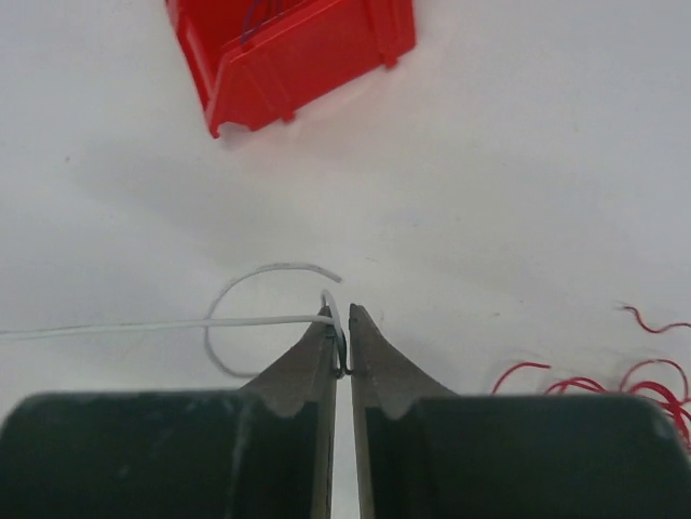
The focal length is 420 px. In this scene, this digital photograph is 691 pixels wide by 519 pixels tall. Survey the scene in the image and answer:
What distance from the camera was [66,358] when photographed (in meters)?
0.31

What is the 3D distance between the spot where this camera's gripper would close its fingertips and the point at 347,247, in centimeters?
14.3

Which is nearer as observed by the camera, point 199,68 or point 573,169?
point 573,169

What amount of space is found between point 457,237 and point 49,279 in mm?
322

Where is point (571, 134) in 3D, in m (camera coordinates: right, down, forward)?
(0.149, -0.086, 0.277)

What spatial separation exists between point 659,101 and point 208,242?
0.32 m

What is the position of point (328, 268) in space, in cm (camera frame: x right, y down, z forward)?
(-1.2, 0.2, 28.7)

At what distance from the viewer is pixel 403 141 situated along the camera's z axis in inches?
11.94

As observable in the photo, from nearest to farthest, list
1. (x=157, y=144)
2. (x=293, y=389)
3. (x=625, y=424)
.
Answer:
(x=625, y=424) < (x=293, y=389) < (x=157, y=144)

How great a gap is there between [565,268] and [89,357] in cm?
33.4

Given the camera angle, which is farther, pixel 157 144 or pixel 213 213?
pixel 157 144

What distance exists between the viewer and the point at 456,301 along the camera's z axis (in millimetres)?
262

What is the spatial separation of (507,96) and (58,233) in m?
0.37

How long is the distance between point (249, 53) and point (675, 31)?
284 mm

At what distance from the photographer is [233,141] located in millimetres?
338

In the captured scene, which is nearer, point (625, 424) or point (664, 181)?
point (625, 424)

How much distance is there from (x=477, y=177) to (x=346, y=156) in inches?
3.75

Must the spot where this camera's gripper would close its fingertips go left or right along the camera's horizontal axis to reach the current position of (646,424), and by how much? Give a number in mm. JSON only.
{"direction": "right", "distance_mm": 24}

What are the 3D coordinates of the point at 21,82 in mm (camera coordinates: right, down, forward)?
(-329, -184, 422)

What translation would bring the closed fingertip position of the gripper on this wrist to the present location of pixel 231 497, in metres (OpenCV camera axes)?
(-0.010, 0.005, -0.109)

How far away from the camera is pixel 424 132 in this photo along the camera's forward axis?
302 mm

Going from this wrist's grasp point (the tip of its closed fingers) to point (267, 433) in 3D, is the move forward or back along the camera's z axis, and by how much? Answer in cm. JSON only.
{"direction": "back", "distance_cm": 10.4}

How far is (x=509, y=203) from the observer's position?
273 millimetres

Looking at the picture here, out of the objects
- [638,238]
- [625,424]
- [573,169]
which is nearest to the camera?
[625,424]

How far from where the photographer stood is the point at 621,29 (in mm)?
292

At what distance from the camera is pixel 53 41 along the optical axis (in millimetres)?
430

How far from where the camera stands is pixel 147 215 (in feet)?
1.10
